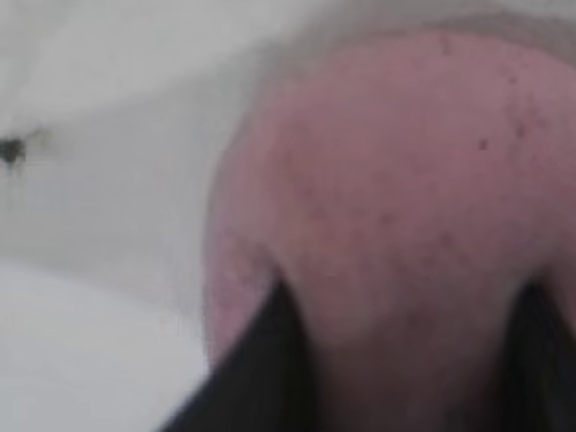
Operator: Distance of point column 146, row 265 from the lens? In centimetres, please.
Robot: 15.3
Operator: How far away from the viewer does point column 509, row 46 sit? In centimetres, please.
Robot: 11.5
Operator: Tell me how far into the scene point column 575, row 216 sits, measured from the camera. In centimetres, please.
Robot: 11.3
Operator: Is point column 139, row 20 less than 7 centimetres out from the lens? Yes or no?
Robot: No.
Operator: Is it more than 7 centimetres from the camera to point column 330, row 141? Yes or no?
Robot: Yes.
